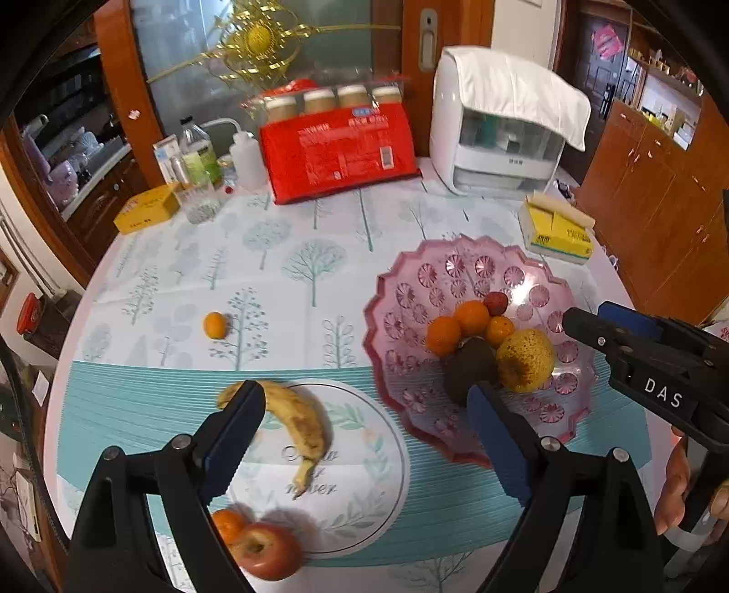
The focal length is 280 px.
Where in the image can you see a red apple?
[266, 549]

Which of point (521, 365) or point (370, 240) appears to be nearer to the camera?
point (521, 365)

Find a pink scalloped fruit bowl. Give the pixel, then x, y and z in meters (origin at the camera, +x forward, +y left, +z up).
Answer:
(410, 293), at (0.324, -0.055, 0.019)

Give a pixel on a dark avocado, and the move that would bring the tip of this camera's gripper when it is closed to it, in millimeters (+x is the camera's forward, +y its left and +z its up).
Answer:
[469,365], offset (134, -108, -21)

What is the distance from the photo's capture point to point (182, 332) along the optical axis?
346 mm

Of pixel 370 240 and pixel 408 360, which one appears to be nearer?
pixel 408 360

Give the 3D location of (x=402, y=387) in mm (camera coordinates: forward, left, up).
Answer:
(255, -37, -74)

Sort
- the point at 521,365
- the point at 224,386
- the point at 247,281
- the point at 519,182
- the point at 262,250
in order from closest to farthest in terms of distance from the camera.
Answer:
the point at 521,365, the point at 224,386, the point at 247,281, the point at 262,250, the point at 519,182

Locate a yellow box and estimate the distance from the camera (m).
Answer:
(146, 208), 0.467 m

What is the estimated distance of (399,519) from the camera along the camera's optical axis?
224 millimetres

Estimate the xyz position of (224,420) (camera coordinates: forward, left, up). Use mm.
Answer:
(84, 48, -39)

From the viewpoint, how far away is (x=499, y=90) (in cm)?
29.8

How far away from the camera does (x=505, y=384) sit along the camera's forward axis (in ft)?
0.882

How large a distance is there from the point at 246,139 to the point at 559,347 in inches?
25.28

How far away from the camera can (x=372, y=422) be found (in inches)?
11.18

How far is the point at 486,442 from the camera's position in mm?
92

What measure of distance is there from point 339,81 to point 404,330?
1.843 feet

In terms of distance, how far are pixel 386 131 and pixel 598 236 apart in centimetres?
201.1

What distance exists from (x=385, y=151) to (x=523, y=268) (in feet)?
1.070

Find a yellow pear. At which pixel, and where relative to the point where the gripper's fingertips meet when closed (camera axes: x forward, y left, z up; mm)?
[524,359], offset (111, -160, -15)

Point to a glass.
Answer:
(200, 207)

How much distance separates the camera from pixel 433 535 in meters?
0.211

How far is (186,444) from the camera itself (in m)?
0.068
